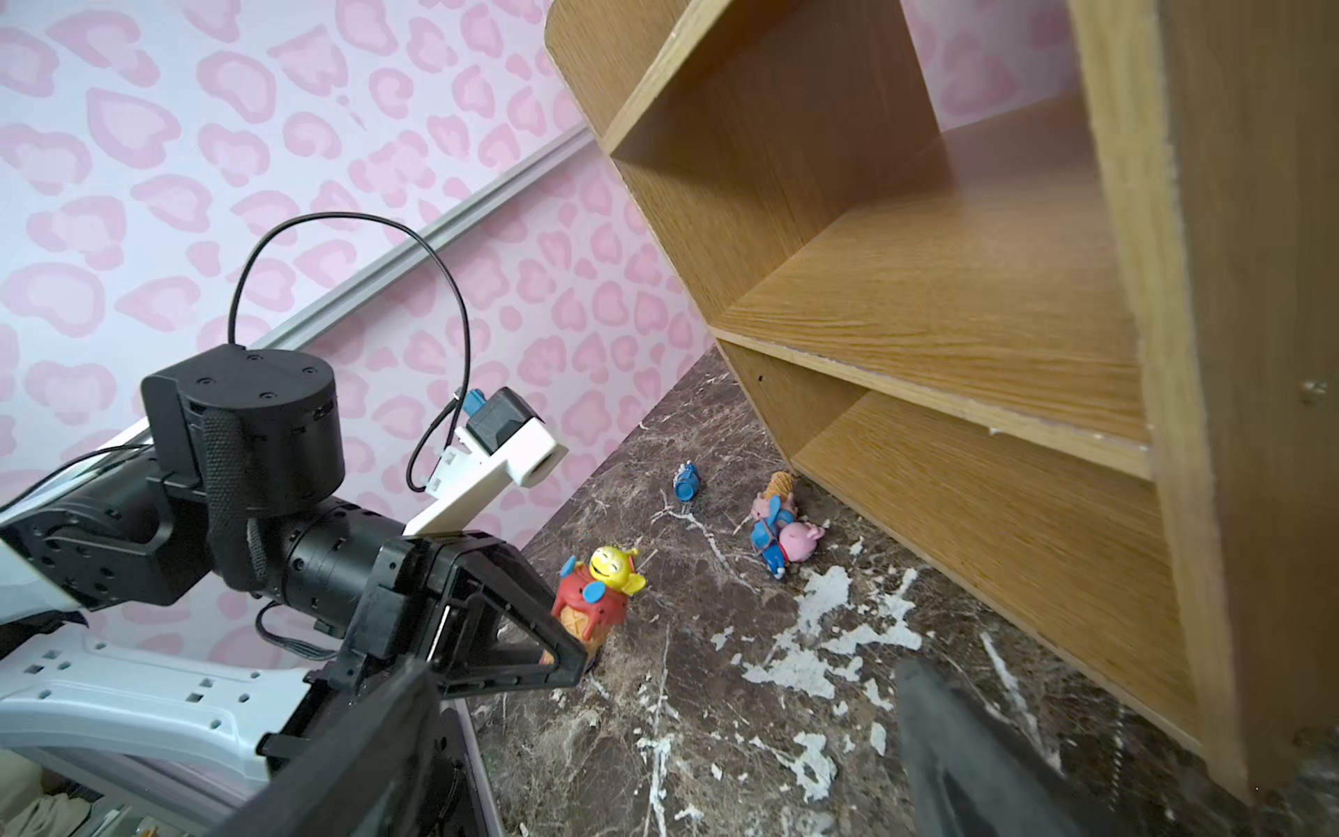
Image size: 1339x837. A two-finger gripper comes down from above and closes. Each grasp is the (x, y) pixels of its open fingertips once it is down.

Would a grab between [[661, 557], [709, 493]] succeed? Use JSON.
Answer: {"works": false, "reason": "misses"}

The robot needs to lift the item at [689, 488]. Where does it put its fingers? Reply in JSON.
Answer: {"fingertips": [[669, 517], [713, 461]]}

